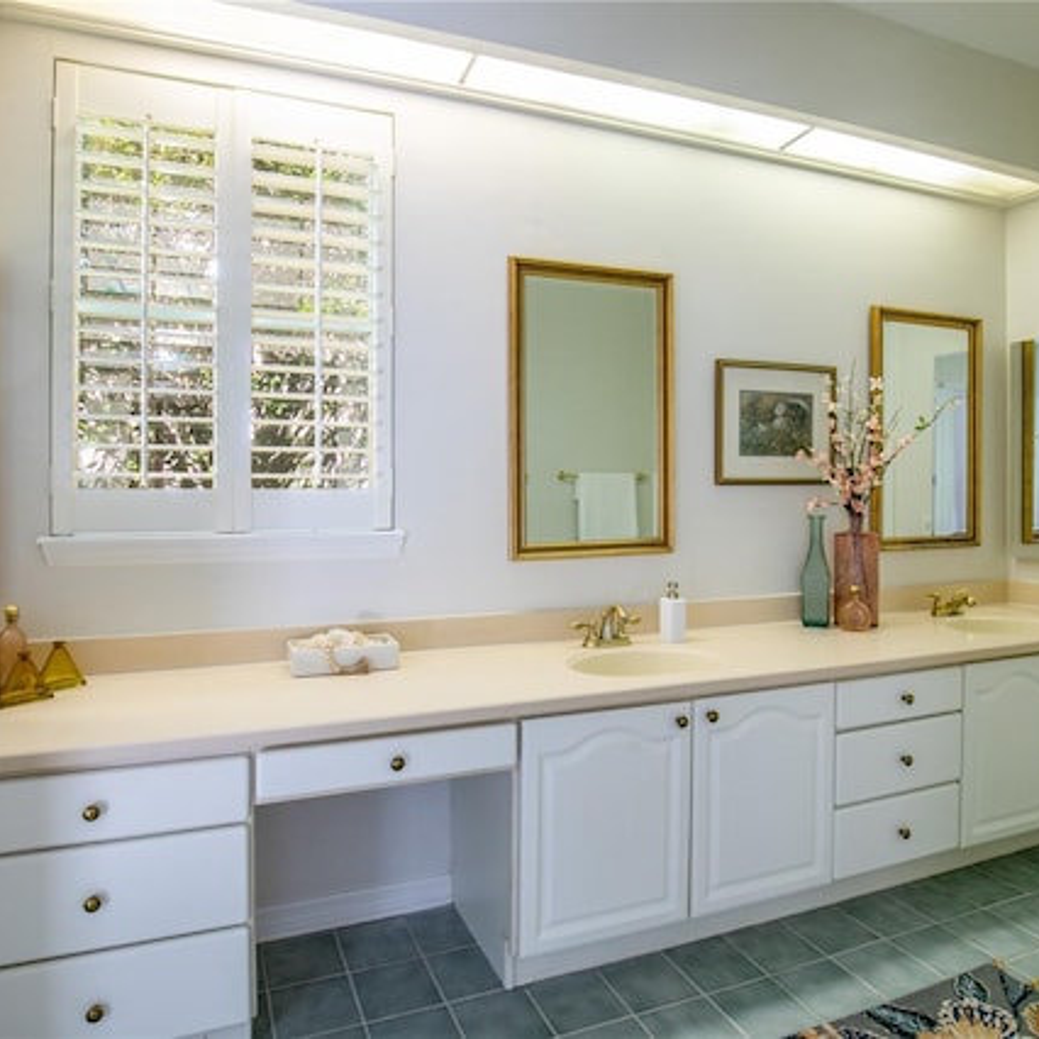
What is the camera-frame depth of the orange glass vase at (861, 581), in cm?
285.5
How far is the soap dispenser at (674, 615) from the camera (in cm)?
256.8
